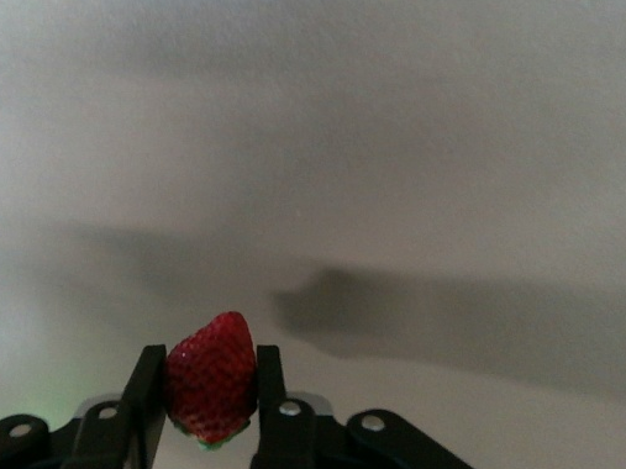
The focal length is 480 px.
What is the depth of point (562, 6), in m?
0.112
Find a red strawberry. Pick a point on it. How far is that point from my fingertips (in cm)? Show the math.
Where the fingertips would meet: pixel (211, 372), depth ≈ 16.4 cm
Red strawberry: pixel (210, 368), depth ≈ 14.2 cm
Ahead = object depth − fingertip depth = 14.2 − 16.4 = -2.2 cm
Right of the fingertips ≈ 0.1 cm
Down from the fingertips ≈ -0.9 cm
Total distance = √(ahead² + right² + down²) = √((-2.2)² + 0.1² + (-0.9)²) = 2.4 cm
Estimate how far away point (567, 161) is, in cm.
12.5
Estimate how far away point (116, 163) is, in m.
0.194
